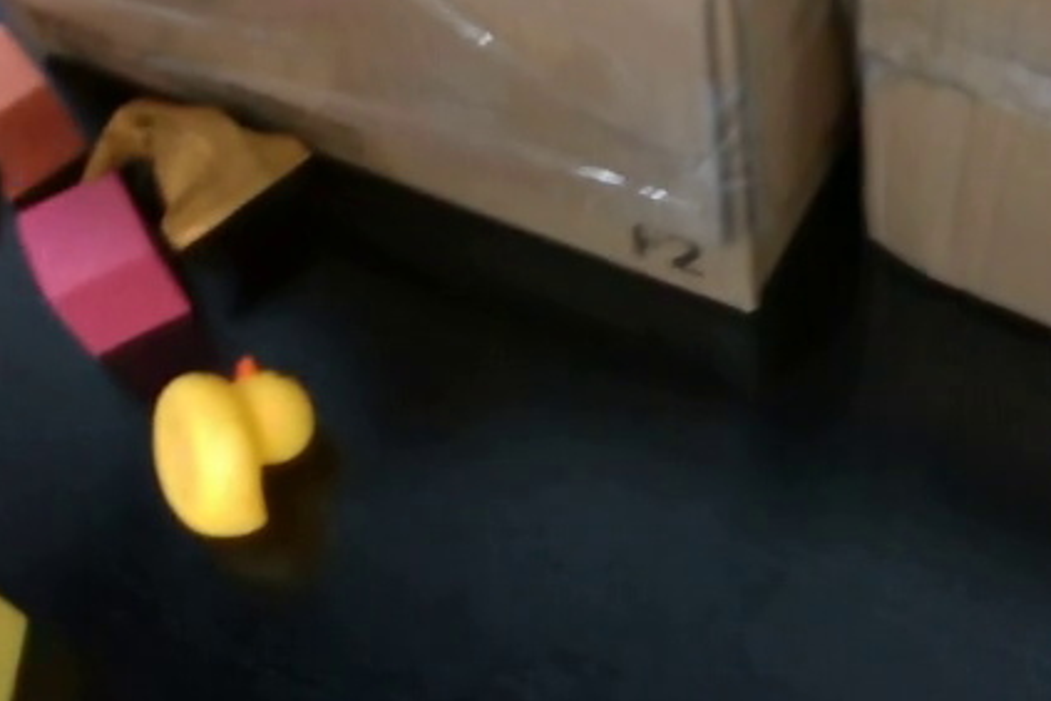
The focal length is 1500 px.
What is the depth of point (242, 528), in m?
0.46
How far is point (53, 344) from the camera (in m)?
0.52
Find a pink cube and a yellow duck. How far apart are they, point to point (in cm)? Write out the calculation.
Pink cube: at (98, 267), depth ≈ 49.8 cm
Yellow duck: at (219, 431), depth ≈ 44.9 cm
Difference across the image ≈ 7.8 cm
Depth difference = 49.8 - 44.9 = 4.9 cm
Distance = √(difference across the image² + depth difference²) = √(7.8² + 4.9²) = 9.2 cm
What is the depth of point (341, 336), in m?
0.50
